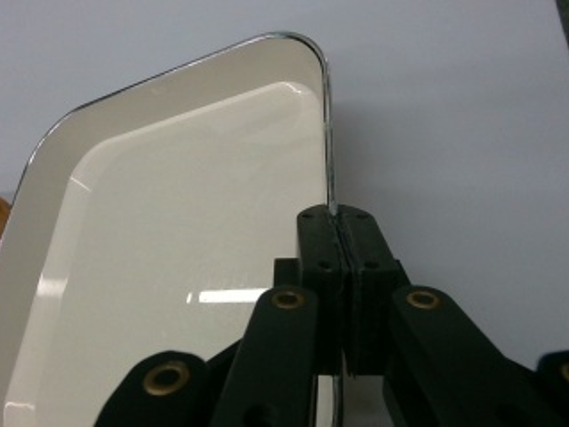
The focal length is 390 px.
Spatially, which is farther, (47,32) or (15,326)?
(47,32)

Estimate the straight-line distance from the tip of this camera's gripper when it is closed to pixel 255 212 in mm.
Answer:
36

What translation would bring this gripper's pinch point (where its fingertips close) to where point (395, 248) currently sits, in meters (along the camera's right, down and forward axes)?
(0.024, 0.005, 0.014)

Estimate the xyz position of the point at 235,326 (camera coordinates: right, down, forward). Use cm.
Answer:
(-1.5, 3.4, 11.6)

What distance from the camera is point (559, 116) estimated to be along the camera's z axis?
125 millimetres

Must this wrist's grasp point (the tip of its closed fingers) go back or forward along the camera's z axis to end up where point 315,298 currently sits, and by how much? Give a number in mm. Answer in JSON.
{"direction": "back", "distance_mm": 44}

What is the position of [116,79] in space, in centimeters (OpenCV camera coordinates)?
(-9.8, -7.9, 22.9)

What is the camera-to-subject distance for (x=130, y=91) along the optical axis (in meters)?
0.17

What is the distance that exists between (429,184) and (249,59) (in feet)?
0.28

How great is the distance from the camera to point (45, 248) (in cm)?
17.7

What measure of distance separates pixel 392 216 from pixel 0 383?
158 mm

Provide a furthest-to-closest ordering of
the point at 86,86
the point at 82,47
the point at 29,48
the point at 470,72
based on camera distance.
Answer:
the point at 29,48 > the point at 82,47 > the point at 86,86 > the point at 470,72

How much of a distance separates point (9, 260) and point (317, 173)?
0.14 meters

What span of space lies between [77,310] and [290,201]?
100 mm

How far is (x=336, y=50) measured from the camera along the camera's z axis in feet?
0.57

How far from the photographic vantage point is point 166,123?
0.18 m

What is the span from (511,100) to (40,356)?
0.20m

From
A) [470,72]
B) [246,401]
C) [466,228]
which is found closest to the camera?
[246,401]

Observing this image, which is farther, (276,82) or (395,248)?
(276,82)

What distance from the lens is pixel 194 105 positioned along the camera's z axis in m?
0.18

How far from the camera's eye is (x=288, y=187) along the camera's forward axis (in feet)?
0.44

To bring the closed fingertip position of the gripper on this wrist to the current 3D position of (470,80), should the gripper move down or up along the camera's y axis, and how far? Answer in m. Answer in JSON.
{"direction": "up", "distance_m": 0.057}

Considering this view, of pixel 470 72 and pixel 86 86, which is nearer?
pixel 470 72

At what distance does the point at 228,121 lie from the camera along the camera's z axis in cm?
16.9

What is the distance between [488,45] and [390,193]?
0.07 metres

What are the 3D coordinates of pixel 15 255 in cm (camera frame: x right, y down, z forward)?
(-11.5, 1.8, 16.8)

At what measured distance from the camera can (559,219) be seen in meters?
0.11
